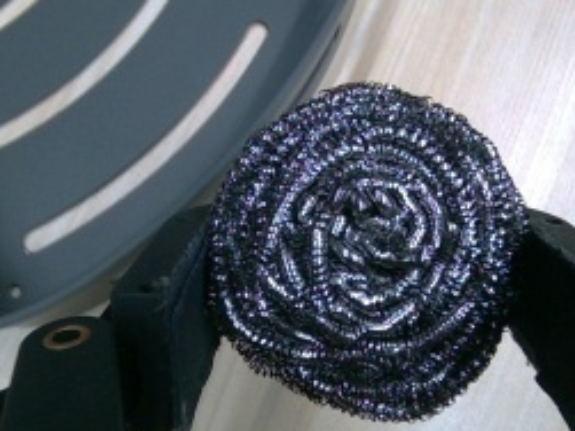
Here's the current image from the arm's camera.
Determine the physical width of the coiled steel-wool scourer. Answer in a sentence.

My estimate is 5.3 cm.

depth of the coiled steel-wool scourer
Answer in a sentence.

It's roughly 8.1 cm from the lens.

